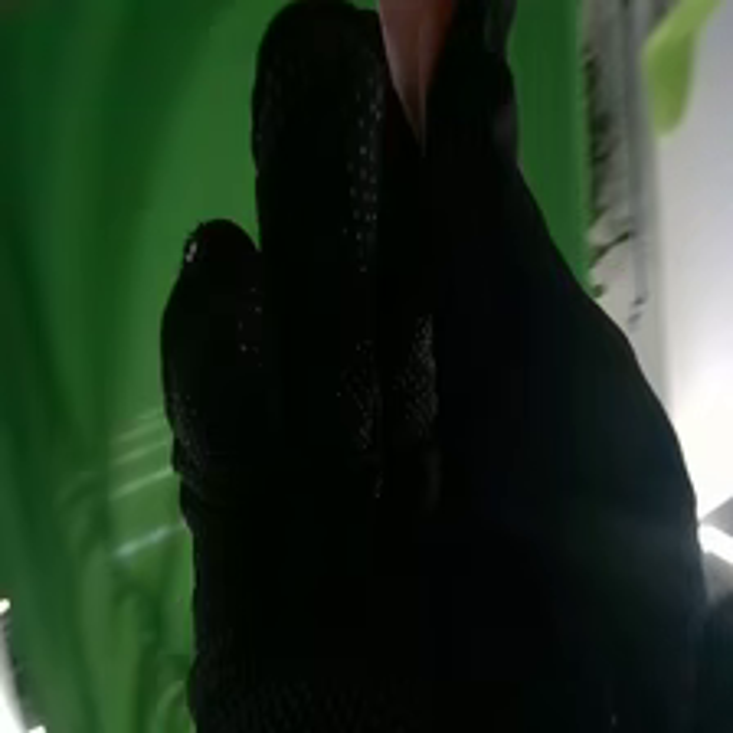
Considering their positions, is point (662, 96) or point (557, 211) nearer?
point (557, 211)

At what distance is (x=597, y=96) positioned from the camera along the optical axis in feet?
8.07

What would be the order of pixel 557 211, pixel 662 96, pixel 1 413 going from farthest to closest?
pixel 662 96
pixel 557 211
pixel 1 413

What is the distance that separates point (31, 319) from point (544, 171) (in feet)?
5.24

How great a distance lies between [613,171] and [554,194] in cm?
164.0

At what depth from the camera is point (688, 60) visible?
2.22m

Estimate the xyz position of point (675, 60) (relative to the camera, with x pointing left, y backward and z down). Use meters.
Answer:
(-1.860, -2.233, -1.040)

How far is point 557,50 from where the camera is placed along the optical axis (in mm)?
1185

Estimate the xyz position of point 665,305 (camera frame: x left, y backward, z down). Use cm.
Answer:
(-205.1, -254.2, -22.7)

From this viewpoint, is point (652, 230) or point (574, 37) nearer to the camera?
point (574, 37)

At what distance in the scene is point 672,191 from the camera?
2394 mm

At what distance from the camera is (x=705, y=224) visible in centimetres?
238.3

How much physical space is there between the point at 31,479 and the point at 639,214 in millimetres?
3228

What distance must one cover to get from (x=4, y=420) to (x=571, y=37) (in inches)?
68.95

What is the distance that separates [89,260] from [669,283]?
3197 mm

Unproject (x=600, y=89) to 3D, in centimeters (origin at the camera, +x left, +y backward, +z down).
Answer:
(-153.4, -244.2, -102.8)

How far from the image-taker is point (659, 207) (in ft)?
7.99

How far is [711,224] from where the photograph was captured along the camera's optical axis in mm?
2372

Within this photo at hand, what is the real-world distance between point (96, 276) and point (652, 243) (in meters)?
3.08

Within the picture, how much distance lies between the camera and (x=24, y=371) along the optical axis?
1012 mm

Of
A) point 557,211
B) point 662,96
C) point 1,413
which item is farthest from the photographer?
point 662,96

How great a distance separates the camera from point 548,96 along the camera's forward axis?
4.027 ft
